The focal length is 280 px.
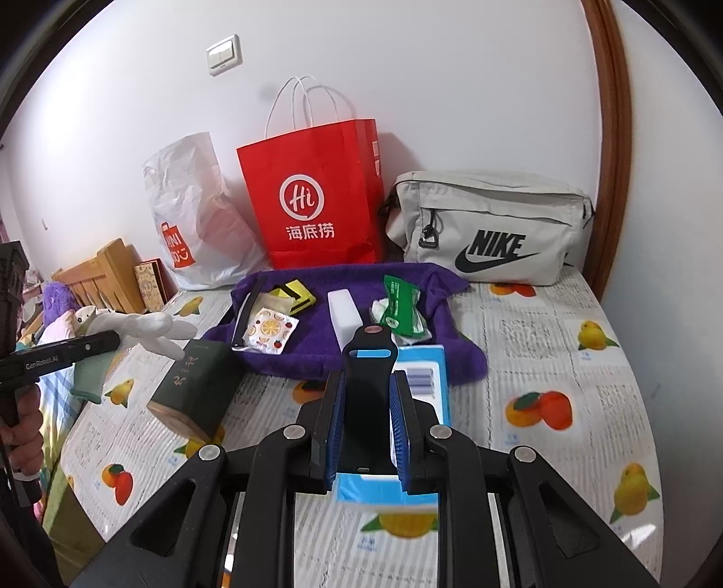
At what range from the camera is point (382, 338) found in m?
0.151

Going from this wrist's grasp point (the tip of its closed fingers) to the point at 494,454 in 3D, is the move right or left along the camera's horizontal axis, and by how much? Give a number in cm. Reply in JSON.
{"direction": "right", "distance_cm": 3.7}

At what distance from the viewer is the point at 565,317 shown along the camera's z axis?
0.352 meters

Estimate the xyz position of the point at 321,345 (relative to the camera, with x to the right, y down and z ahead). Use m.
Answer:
(-0.063, 0.052, 0.372)

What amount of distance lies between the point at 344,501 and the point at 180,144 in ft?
1.842

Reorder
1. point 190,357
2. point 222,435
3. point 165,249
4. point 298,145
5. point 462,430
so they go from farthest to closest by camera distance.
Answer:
point 165,249 → point 298,145 → point 190,357 → point 222,435 → point 462,430

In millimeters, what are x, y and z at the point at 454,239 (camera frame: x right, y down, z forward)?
(135, -107, 411)

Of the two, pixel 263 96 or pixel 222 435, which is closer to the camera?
pixel 222 435

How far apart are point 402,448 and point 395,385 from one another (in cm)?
3.4

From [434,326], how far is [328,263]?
25.3 centimetres

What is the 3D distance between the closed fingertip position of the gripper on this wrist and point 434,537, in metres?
0.174

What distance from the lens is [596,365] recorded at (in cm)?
27.1

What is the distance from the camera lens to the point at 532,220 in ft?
1.216

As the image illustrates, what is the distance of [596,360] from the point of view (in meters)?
0.277

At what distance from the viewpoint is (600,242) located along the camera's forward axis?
44.6 centimetres

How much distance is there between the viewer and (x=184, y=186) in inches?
15.40

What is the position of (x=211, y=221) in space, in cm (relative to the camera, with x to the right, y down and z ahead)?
(-29.3, -16.2, 44.8)

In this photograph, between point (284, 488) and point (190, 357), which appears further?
point (190, 357)

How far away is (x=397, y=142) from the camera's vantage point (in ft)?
1.519

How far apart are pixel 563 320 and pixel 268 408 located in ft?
1.412

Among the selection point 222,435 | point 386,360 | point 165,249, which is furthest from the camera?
point 165,249

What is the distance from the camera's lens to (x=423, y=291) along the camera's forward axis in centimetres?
41.0

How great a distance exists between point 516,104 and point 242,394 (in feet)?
2.173

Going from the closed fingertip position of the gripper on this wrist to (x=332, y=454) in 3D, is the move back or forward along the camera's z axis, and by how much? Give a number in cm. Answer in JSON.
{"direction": "back", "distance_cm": 5.5}

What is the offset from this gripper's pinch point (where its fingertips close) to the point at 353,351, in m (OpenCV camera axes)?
(-0.008, -0.014, 0.013)

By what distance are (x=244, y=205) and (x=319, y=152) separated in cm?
30.1

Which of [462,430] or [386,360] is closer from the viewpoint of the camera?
[386,360]
